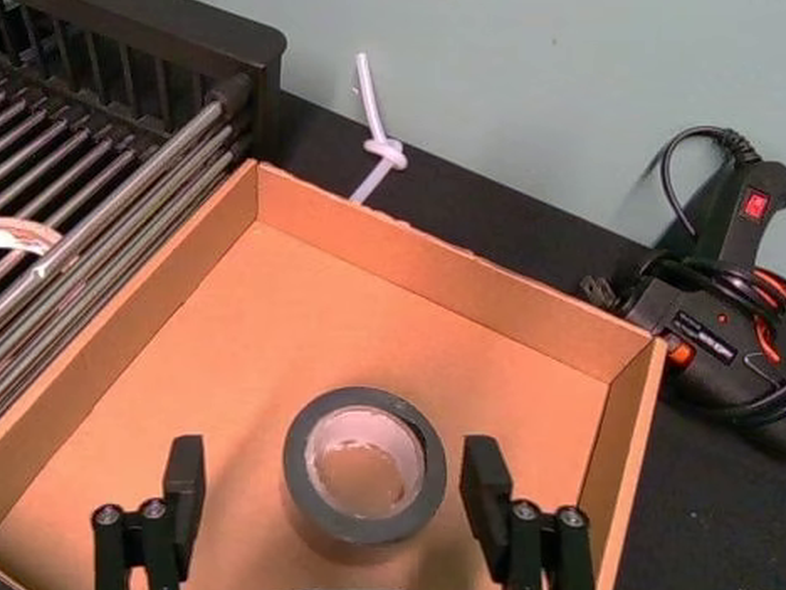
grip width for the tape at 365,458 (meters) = 0.06
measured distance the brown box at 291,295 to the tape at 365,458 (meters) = 0.09
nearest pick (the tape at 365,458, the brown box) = tape
